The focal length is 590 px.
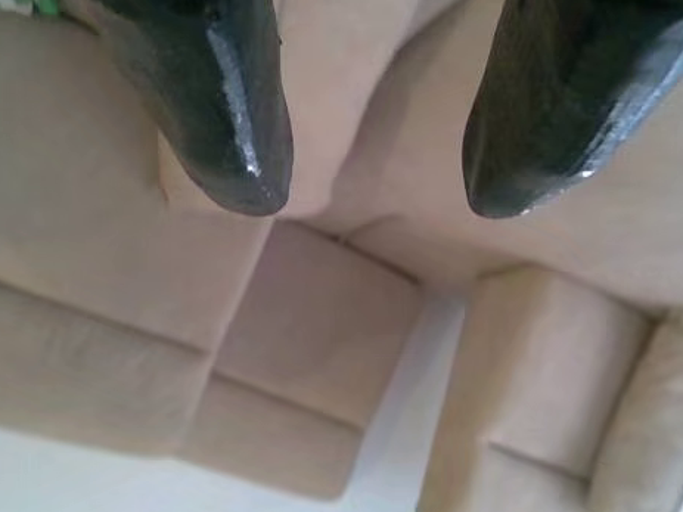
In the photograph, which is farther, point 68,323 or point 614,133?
point 68,323

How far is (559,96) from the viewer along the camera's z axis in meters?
0.066

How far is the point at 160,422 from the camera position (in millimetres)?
946

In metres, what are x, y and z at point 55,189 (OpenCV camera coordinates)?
(-0.428, -0.099, 0.869)

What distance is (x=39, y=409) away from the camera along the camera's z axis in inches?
34.62

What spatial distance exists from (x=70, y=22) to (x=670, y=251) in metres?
1.044

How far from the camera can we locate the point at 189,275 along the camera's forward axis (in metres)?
0.950

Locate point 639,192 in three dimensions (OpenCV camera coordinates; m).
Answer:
(0.453, -0.096, 0.905)

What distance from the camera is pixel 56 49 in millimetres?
852

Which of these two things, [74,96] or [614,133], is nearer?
[614,133]

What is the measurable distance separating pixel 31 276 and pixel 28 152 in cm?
18.6

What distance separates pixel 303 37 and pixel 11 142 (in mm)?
525

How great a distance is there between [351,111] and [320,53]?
0.141 metres

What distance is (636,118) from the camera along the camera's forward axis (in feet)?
0.223

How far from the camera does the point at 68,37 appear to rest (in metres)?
0.860

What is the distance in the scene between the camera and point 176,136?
2.80 inches

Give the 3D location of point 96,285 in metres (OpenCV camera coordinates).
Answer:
(-0.381, 0.046, 0.906)

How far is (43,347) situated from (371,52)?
2.142ft

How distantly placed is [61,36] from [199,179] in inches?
36.30

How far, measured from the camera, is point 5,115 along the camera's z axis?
841 millimetres
